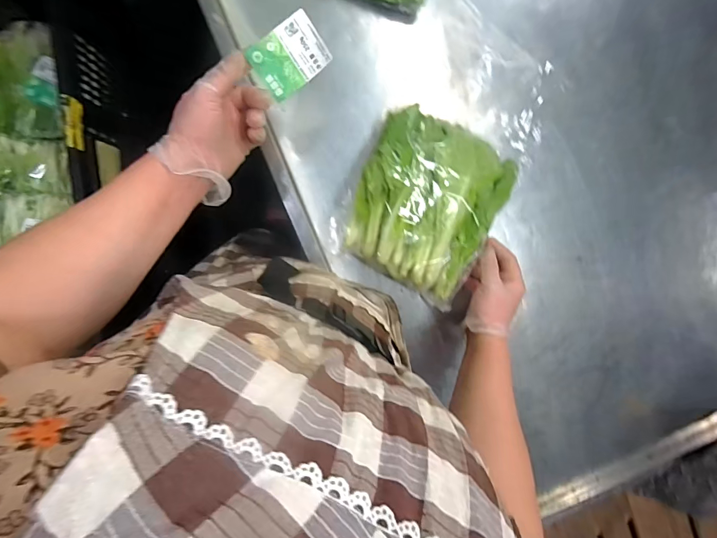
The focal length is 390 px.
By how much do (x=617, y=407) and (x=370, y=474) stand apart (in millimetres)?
626

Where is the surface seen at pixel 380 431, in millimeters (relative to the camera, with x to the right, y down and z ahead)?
(13, 98, 236)

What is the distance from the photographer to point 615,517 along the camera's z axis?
5.124 ft

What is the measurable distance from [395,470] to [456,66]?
0.534 metres

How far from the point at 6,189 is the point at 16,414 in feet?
2.406

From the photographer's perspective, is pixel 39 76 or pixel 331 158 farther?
pixel 39 76

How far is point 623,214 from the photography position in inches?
24.30

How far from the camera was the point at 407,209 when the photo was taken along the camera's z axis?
1.712ft

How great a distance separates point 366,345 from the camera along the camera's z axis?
1.223 feet

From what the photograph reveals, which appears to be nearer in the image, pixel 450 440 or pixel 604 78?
pixel 450 440

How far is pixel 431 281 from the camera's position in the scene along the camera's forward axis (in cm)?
55.5

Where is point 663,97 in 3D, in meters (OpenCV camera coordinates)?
(0.466, -0.263, 0.604)

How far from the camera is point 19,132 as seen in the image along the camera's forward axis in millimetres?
709

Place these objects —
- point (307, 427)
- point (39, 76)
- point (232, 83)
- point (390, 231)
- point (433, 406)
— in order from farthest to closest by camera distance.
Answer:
point (39, 76)
point (390, 231)
point (232, 83)
point (433, 406)
point (307, 427)

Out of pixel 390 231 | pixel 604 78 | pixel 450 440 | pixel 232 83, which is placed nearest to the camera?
pixel 450 440

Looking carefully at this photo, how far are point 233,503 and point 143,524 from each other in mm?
32

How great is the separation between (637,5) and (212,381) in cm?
77.1

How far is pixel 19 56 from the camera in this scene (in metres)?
0.706

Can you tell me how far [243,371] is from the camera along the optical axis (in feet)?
0.664

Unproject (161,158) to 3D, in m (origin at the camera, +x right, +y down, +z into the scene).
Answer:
(-0.184, -0.103, 0.369)

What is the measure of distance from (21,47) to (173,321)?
81.7 centimetres

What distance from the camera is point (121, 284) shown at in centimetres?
34.7

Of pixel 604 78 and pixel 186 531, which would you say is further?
pixel 604 78
